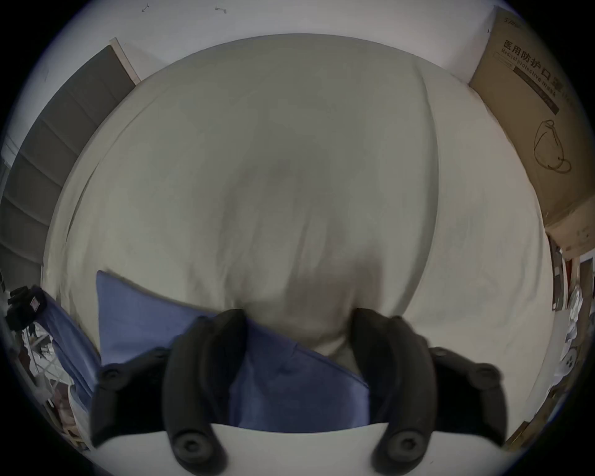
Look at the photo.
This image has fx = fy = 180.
Question: Give the 3D distance separating the spot at 249,229 and the spot at 304,85.
A) 40.0 cm
B) 8.5 cm
C) 18.4 cm
Answer: C

Question: From where this photo was taken, how far away is the spot at 183,120?
A) 7.6 cm
B) 15.5 cm
C) 31.4 cm
Answer: B

Question: Does the spot at 304,85 or the spot at 332,270 sit farther from the camera?
A) the spot at 332,270
B) the spot at 304,85
Answer: B

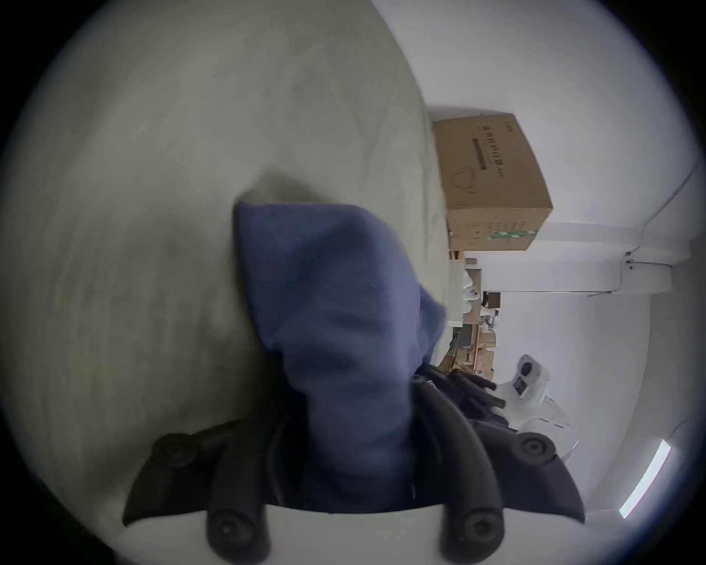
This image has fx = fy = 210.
Question: Give the 3D distance separating the spot at 466,238 and the spot at 225,343.
A) 118.9 cm
B) 69.2 cm
Answer: A

Question: From where this photo was taken, how far away is the spot at 488,307?
A) 254.0 cm
B) 123.6 cm
Answer: A

Question: Does the spot at 510,362 or the spot at 225,343 sit farther from the camera?
A) the spot at 225,343
B) the spot at 510,362
Answer: B

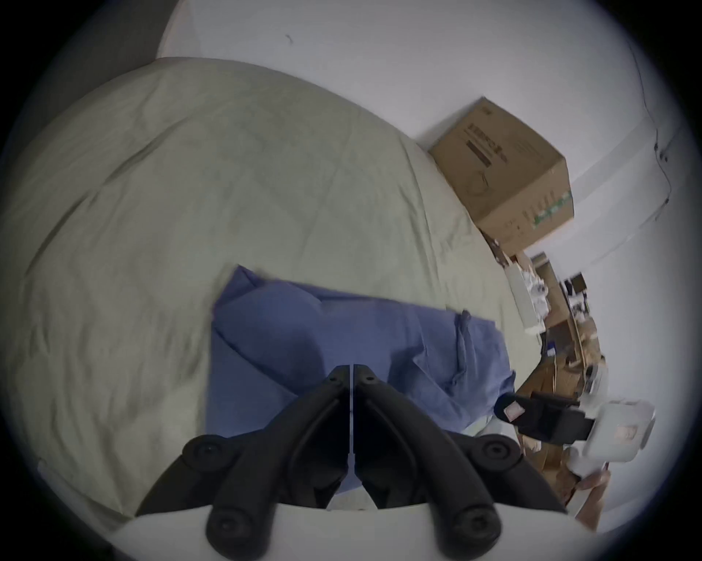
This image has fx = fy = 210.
Question: Give the 3D distance separating the spot at 236,279 and the spot at 452,133.
A) 63.9 cm
B) 249.9 cm
C) 32.3 cm
D) 126.3 cm
Answer: D

Question: From where this photo was taken, how far away is the spot at 184,176?
A) 7.5 cm
B) 14.8 cm
C) 58.5 cm
D) 29.5 cm
Answer: B

Question: Does the spot at 452,133 or the spot at 192,310 sit farther from the camera?
A) the spot at 452,133
B) the spot at 192,310
Answer: A

